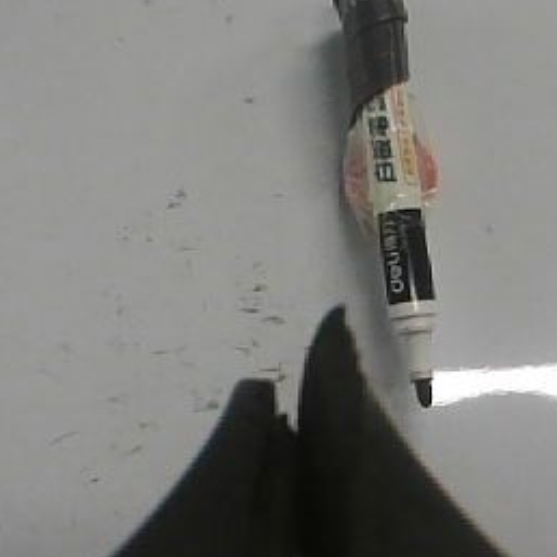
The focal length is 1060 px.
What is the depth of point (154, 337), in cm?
33.7
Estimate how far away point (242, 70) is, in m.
0.355
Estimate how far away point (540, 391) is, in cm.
32.9
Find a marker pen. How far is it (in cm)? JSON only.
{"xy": [387, 160], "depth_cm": 31.9}
